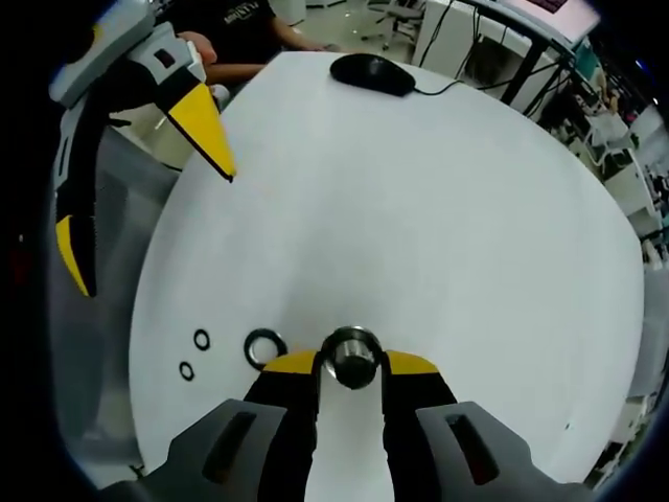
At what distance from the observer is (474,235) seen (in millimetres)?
170

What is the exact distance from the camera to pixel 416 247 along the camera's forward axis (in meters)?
0.167

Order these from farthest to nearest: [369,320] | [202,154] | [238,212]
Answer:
[238,212] > [369,320] > [202,154]

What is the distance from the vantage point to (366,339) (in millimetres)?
127

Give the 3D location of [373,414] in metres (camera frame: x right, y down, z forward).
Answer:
(0.024, 0.121, 0.137)

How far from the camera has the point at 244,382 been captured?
0.467ft

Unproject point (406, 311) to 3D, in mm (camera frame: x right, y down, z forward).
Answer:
(47, 41, 156)

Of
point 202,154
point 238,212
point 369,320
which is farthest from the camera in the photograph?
point 238,212

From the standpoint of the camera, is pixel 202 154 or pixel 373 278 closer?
pixel 202 154

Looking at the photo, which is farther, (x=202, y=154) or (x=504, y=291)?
(x=504, y=291)

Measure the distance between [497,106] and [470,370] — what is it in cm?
36.0

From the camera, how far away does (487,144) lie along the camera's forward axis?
0.196 metres

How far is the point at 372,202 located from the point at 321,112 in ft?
0.406

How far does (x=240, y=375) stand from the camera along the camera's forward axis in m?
0.144

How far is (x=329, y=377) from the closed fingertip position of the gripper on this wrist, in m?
0.035

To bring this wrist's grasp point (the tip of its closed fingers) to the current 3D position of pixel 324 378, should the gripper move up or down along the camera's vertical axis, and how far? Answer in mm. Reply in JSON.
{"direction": "down", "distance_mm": 27}

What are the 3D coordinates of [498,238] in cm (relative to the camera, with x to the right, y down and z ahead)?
(14.5, -1.6, 16.9)

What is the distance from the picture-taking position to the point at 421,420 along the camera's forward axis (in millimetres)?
49

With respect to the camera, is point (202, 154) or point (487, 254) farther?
point (487, 254)

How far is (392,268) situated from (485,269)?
0.281 ft

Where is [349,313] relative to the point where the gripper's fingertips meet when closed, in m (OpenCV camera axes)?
(0.001, -0.021, 0.031)

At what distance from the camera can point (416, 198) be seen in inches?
6.99

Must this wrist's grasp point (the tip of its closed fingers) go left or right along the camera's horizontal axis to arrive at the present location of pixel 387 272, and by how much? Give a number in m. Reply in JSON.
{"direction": "right", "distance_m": 0.030}

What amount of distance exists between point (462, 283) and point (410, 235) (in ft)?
0.193

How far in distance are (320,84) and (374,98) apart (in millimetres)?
74

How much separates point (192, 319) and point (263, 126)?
205 millimetres

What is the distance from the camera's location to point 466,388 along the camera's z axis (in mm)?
139
